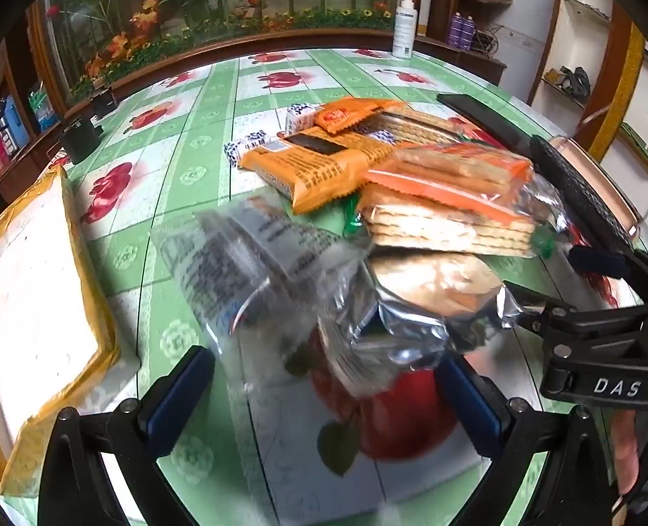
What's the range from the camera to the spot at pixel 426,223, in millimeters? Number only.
107
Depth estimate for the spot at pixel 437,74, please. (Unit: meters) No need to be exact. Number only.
0.39
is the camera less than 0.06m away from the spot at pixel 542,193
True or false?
false
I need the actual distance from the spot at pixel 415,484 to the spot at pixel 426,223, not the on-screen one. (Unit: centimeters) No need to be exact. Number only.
12
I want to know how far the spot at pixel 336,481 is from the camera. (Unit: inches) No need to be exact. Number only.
3
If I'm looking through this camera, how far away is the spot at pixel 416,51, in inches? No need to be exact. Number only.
18
